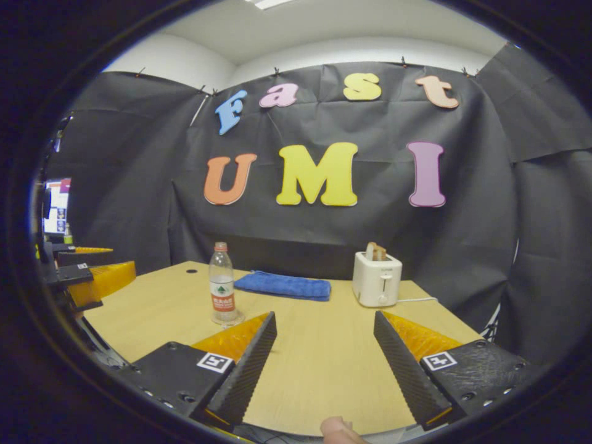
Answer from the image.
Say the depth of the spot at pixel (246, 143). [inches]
39.4

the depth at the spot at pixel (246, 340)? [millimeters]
100

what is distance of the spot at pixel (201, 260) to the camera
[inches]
40.9

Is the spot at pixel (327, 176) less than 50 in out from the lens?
yes

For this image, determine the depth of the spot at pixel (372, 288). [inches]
20.9

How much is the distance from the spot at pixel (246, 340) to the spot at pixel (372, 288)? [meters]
0.525

